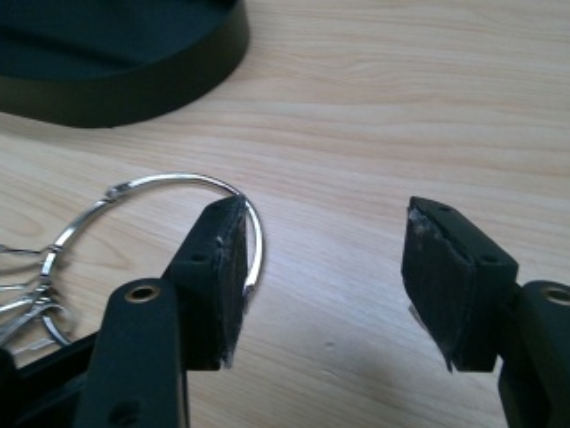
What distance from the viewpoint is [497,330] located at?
0.072 m

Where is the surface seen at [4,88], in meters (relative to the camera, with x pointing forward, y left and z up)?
(0.205, 0.147, 0.066)

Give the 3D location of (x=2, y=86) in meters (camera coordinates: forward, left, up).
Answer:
(0.205, 0.147, 0.067)

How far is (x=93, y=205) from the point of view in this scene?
17.8 centimetres

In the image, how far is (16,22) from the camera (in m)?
0.288

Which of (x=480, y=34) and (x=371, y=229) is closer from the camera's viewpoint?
(x=371, y=229)

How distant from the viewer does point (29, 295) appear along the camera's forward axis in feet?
0.507

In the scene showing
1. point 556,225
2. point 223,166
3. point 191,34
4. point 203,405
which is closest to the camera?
point 203,405

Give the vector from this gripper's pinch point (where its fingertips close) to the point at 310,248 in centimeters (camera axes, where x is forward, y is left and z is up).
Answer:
(4.4, 0.1, -0.8)

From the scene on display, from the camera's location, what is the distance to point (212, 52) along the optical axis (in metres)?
0.207

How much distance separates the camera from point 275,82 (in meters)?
0.221

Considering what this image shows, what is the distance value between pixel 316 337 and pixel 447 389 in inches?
1.77

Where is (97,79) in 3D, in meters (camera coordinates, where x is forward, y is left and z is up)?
(0.188, 0.091, 0.065)

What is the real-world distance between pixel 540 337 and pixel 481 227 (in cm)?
10.4

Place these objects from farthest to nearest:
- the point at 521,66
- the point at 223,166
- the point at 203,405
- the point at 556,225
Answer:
the point at 521,66, the point at 223,166, the point at 556,225, the point at 203,405

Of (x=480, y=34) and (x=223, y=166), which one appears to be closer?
(x=223, y=166)

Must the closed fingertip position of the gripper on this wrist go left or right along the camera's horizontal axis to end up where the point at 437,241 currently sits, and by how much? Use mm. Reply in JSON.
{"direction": "right", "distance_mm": 21}

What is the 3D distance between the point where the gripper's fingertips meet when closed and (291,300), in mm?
42

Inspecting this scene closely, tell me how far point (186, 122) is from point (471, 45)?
0.564ft

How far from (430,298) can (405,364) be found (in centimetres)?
5.0

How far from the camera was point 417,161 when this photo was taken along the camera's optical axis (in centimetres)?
17.7

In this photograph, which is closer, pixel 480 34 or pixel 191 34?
pixel 480 34

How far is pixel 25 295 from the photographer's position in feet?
0.510

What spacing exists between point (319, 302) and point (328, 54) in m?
0.158

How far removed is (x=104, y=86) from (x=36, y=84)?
3.4 cm

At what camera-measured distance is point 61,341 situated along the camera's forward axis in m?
0.142

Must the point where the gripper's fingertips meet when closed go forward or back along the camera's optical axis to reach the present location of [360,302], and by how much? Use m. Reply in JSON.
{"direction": "forward", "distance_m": 0.029}
